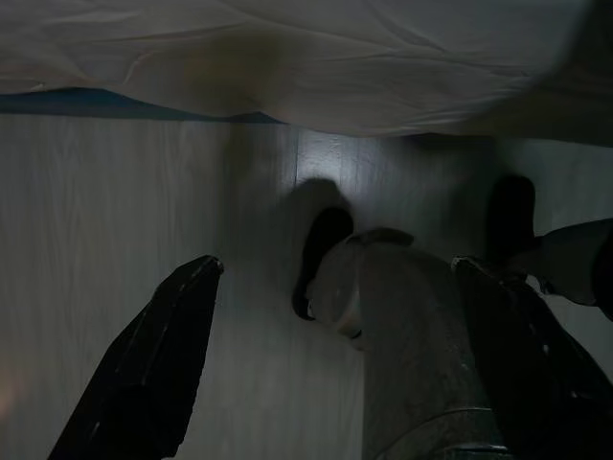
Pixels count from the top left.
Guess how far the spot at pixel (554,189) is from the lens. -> 24.7 inches
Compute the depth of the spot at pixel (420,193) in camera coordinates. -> 24.2 inches
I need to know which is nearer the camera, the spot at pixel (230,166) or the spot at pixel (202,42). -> the spot at pixel (202,42)
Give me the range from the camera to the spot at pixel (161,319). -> 3.0 inches
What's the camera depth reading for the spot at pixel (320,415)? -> 26.7 inches
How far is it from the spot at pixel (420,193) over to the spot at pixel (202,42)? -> 18.8 inches
